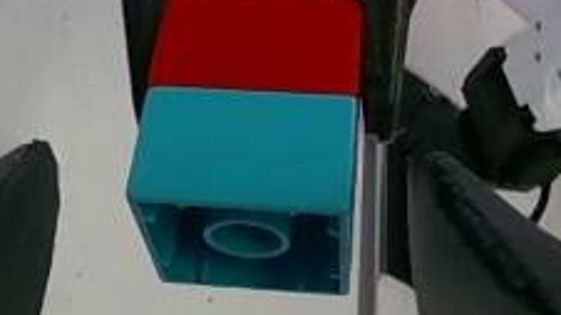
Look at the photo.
**Tell me how wide the red-on-teal cube seen at (239, 187) is. Answer in cm. Just the number.**
3.1

**How far off is the red-on-teal cube seen at (239, 187) from whoever took this picture, in cm? Just the number.**
13.5

